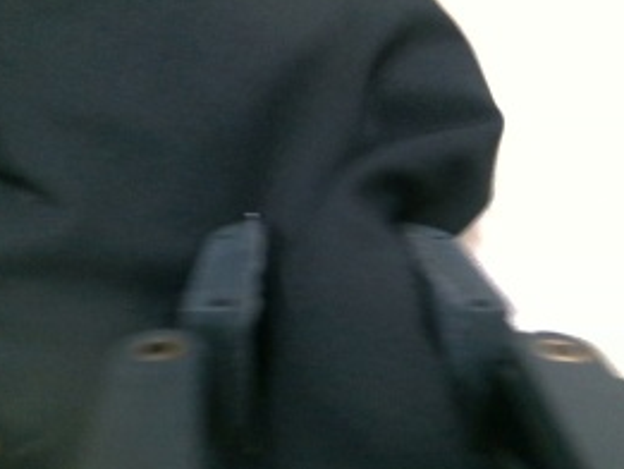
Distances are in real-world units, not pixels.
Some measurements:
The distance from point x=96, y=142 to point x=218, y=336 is 10.8 cm.
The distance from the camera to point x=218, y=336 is 7.6 cm.
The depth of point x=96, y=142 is 15.9 cm.
